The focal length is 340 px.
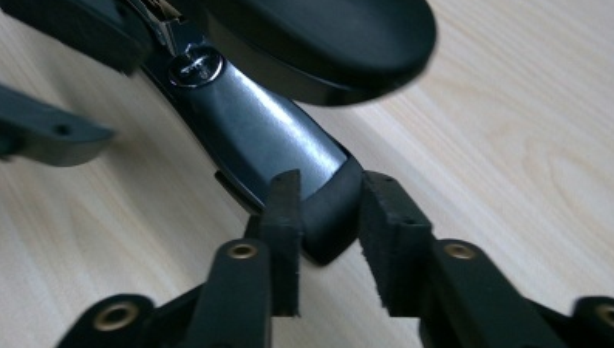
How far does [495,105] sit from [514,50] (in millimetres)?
48

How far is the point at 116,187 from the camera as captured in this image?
14.8 centimetres

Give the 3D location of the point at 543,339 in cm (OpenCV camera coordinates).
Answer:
(3.4, 2.4, 4.8)

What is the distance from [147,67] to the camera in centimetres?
16.5

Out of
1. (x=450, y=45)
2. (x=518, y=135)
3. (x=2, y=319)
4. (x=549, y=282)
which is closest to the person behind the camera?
(x=2, y=319)

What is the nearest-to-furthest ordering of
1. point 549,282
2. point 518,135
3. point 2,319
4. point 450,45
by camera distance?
1. point 2,319
2. point 549,282
3. point 518,135
4. point 450,45

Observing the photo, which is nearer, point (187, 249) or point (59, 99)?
point (187, 249)

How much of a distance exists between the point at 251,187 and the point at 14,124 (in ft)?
0.253

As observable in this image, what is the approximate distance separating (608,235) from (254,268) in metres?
0.181

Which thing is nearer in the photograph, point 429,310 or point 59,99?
point 429,310

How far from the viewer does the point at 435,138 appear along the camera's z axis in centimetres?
17.4

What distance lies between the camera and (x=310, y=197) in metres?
0.138

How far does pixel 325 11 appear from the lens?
2.88 inches

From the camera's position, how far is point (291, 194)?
0.089m

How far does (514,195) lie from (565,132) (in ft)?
0.181

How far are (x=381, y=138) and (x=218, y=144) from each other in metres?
0.080

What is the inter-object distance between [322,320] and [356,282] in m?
0.021

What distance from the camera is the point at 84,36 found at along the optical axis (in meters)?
0.109

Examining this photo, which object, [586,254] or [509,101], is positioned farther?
[509,101]

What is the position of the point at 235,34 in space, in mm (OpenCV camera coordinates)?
(-16, -31, 75)

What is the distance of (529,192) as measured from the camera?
16.6 centimetres

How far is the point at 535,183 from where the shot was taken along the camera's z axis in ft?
0.554

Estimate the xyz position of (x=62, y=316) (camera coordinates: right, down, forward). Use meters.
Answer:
(-0.093, 0.054, 0.125)
